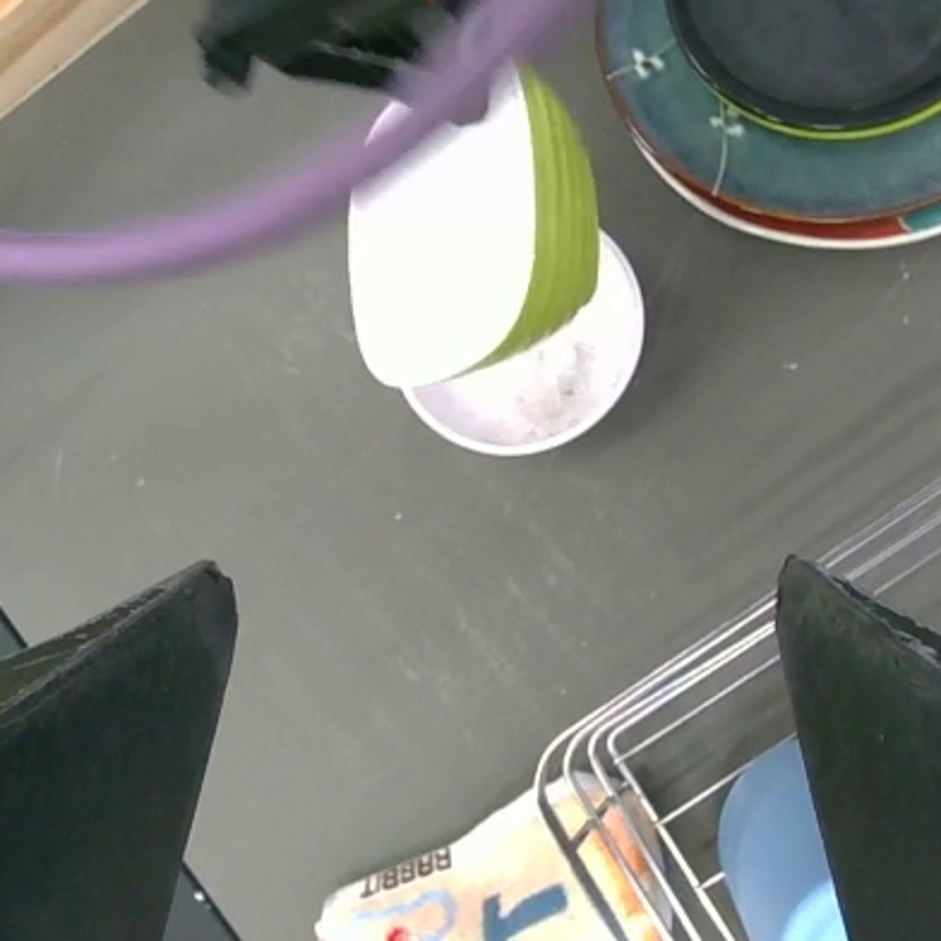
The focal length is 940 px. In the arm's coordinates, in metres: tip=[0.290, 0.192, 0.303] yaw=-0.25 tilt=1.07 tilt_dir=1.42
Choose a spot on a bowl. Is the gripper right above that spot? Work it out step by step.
Bowl: pixel (850, 1)
Going straight down, the gripper lands at: (621, 614)
Offset right in the image ≈ 0.109 m
Offset up in the image ≈ 0.268 m
Image right, in the arm's axes = (cos(yaw), sin(yaw)) = (cos(-0.25), sin(-0.25)) = (0.969, -0.247)
Image up, in the arm's axes = (-sin(yaw), cos(yaw)) = (0.247, 0.969)
Move = offset right * image right + offset up * image up = 0.109 * (0.969, -0.247) + 0.268 * (0.247, 0.969) = (0.172, 0.233) m
Goal = tip + move = (0.290, 0.192) + (0.172, 0.233) = (0.462, 0.425) m
Distance to move = sqrt(0.172^2 + 0.233^2) = 0.290 m
Lined up (within 0.02 m)? 0.290 >= 0.02, so no
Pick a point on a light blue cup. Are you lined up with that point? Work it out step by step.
Light blue cup: pixel (771, 836)
Going straight down, the gripper lands at: (621, 614)
Offset right in the image ≈ 0.055 m
Offset up in the image ≈ -0.076 m
Image right, in the arm's axes = (cos(yaw), sin(yaw)) = (cos(-0.25), sin(-0.25)) = (0.969, -0.247)
Image up, in the arm's axes = (-sin(yaw), cos(yaw)) = (0.247, 0.969)
Move = offset right * image right + offset up * image up = 0.055 * (0.969, -0.247) + (-0.076) * (0.247, 0.969) = (0.035, -0.087) m
Goal = tip + move = (0.290, 0.192) + (0.035, -0.087) = (0.325, 0.105) m
Distance to move = sqrt(0.035^2 + (-0.087)^2) = 0.094 m
Lined up (within 0.02 m)? 0.094 >= 0.02, so no
